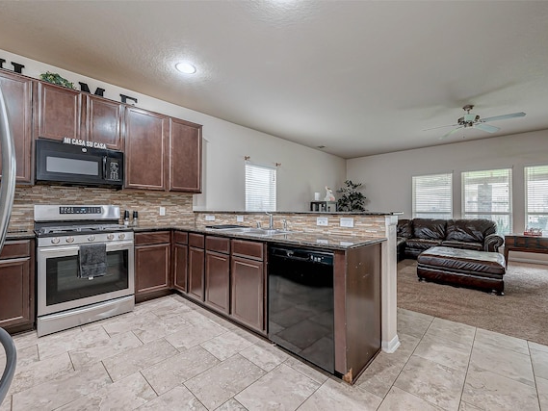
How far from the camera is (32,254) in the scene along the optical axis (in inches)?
95.4

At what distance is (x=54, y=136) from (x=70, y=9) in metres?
1.20

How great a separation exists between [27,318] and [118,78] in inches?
107

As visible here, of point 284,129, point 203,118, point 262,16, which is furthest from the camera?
point 284,129

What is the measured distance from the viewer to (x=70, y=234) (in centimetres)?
256

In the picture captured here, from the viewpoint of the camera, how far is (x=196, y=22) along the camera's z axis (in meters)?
2.29

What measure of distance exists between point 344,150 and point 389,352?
5721 mm

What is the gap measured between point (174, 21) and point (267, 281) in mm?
2366

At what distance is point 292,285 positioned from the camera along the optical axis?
2.01m

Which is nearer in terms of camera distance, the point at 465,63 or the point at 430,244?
the point at 465,63

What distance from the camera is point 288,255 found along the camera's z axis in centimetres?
204

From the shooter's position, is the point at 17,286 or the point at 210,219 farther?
the point at 210,219

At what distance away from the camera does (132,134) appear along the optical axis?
3.25m

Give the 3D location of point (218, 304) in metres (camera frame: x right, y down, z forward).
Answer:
(-0.57, 1.02, 2.70)

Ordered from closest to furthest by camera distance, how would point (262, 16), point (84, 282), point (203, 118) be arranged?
point (262, 16) → point (84, 282) → point (203, 118)

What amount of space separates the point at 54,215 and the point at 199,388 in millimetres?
2453

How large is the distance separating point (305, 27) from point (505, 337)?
3293 mm

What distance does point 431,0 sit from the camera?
1980 millimetres

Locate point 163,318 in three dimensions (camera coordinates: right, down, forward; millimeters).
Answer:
(-1156, 1181, 2775)

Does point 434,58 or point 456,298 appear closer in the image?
point 434,58

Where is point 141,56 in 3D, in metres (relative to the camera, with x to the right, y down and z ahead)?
(-1.38, -1.56, 2.77)

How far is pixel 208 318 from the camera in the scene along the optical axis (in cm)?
277

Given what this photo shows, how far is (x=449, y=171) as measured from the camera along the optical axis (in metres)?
6.28
